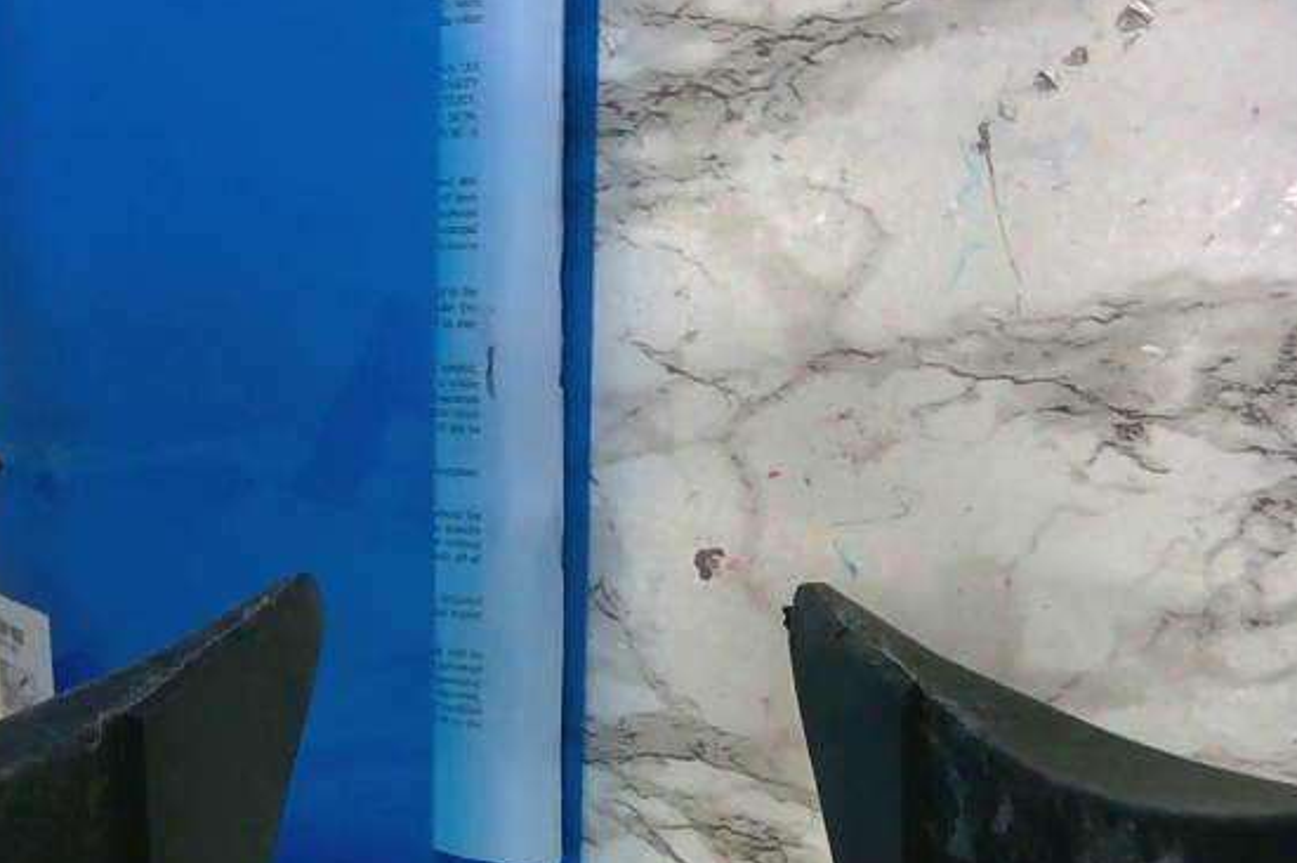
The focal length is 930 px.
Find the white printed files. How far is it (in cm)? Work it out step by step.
Pixel: (503, 385)
Edge pixels: (437, 393), (562, 393)
Size in the image = 562 - 437 = 125 px
Real size: about 3.7 cm
Distance = focal length * real size / size in the image = 930 * 3.7 / 125 = 27.5 cm
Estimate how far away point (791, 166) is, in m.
0.23
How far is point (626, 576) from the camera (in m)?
0.26
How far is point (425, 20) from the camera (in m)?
0.25
